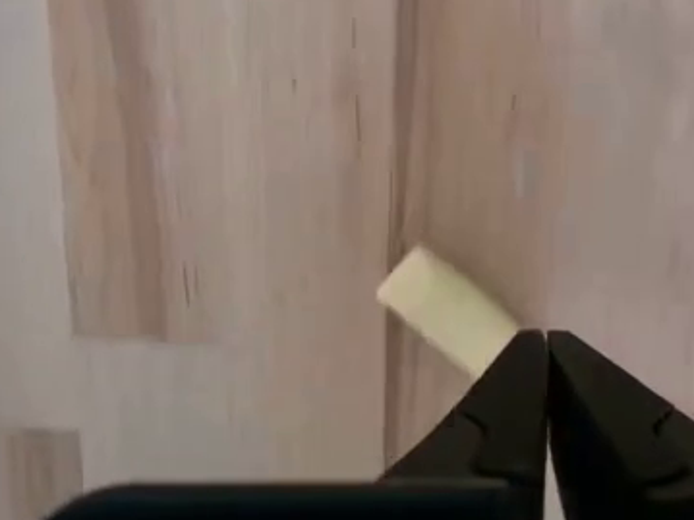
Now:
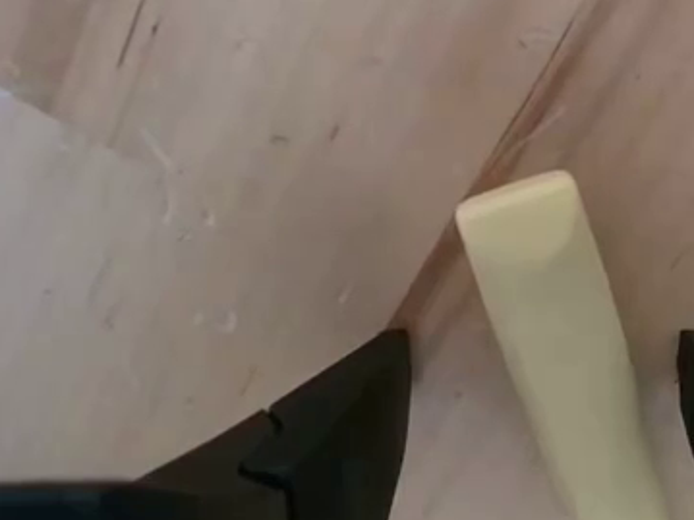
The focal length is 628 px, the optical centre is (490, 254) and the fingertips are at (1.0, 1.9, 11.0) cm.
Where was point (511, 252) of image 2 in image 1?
[408, 304]
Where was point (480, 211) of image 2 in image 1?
[386, 288]
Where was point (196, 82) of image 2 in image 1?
[227, 290]
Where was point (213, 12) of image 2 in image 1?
[219, 253]
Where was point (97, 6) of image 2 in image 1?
[165, 279]
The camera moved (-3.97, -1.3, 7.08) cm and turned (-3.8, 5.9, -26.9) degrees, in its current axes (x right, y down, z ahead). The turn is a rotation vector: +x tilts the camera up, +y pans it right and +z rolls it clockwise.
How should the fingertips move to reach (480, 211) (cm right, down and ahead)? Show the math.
Match in image 1: (386, 288)
Lens distortion: small
Corrected for the turn = (386, 288) rotated by (3.8, -5.9, 26.9) degrees = (326, 181)
Shift in x = 326 - 480 = -154 px
Pixels from centre = 326 - 490 = -164 px
Depth = (focal length · move right - pixels from centre · move ahead) / shift = (628 · (-3.97) - (-164) · 7.08) / (-154) = (-2493.16 - (-1161.12)) / (-154) = -1332.04 / (-154) = 8.6 cm
Right of the camera = (x - centre x) · depth / focal length = (480 - 490) · 8.6 / 628 = -0.1 cm
Down from the camera = (y - centre y) · depth / focal length = (211 - 254) · 8.6 / 628 = -0.6 cm
Offset = (right, down, depth) - fingertips = (-0.1, -0.6, 8.6) - (1.0, 1.9, 11.0) = (-1.1, -2.5, -2.4) cm
Would closing now pinch that exact spot? no
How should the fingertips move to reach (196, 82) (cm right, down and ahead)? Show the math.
Match in image 1: (227, 290)
Lens distortion: small
Corrected for the turn = (227, 290) rotated by (3.8, -5.9, 26.9) degrees = (171, 105)
Shift in x = 171 - 196 = -25 px
Pixels from centre = 171 - 490 = -319 px
Depth = (focal length · move right - pixels from centre · move ahead) / shift = (628 · (-3.97) - (-319) · 7.08) / (-25) = (-2493.16 - (-2258.52)) / (-25) = -234.64 / (-25) = 9.4 cm
Right of the camera = (x - centre x) · depth / focal length = (196 - 490) · 9.4 / 628 = -4.4 cm
Down from the camera = (y - centre y) · depth / focal length = (82 - 254) · 9.4 / 628 = -2.6 cm
Offset = (right, down, depth) - fingertips = (-4.4, -2.6, 9.4) - (1.0, 1.9, 11.0) = (-5.4, -4.5, -1.6) cm
Would closing now pinch that exact spot? no
